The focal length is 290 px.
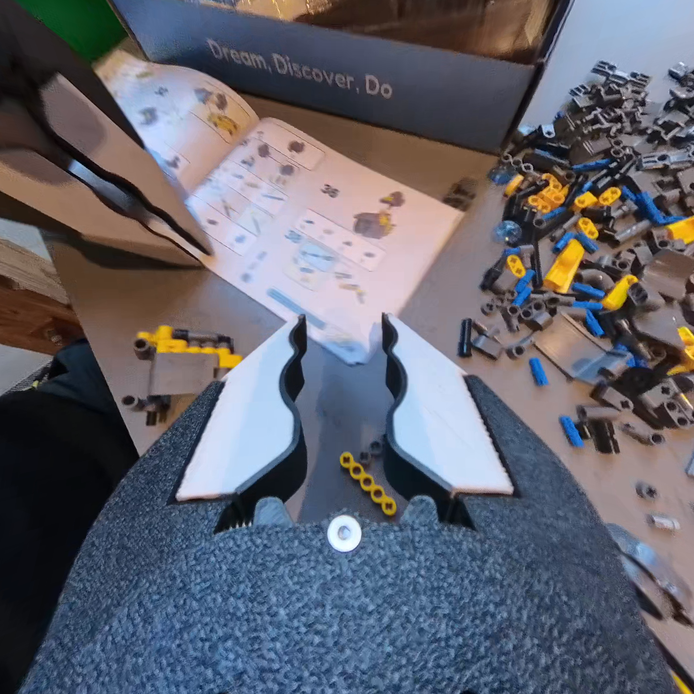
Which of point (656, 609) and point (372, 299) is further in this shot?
point (372, 299)

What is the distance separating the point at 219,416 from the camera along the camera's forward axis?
79 mm

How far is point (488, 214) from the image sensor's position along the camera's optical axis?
0.648 feet

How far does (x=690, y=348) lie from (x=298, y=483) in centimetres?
20.9

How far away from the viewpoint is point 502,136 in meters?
0.19

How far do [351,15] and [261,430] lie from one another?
0.872 feet

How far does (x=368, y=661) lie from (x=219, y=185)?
25.3cm

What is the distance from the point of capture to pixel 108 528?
0.183 feet

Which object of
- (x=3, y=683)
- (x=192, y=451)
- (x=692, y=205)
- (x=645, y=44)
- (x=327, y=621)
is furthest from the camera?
(x=645, y=44)

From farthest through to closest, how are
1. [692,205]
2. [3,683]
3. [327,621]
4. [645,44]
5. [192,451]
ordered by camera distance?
[645,44] → [692,205] → [3,683] → [192,451] → [327,621]

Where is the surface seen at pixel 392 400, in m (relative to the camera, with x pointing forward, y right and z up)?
(0.172, 0.027, -0.031)

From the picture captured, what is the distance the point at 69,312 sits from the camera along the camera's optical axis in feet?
2.60

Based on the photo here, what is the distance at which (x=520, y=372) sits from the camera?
0.553 ft

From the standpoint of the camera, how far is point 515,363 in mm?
170

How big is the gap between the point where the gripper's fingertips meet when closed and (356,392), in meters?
0.05

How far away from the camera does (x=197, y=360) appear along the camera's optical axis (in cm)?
17.0

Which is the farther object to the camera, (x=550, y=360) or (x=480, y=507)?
(x=550, y=360)

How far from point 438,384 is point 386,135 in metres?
0.22

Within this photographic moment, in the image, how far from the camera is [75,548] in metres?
0.18

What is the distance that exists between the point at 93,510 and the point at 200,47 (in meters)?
0.35

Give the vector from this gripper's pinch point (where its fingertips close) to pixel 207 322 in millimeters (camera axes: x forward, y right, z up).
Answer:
(44, -94, 2)

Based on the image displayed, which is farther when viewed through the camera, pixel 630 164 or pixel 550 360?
pixel 630 164

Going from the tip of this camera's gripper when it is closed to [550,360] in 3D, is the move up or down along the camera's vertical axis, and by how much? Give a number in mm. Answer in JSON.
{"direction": "down", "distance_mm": 22}

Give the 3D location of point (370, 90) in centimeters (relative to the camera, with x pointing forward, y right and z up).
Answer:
(20.1, 1.6, 17.7)

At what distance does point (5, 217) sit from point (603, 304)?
0.32 meters

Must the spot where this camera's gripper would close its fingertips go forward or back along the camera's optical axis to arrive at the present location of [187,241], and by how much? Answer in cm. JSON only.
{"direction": "forward", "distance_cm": 4.0}

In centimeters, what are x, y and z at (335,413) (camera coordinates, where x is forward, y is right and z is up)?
(17.3, -0.7, -4.0)
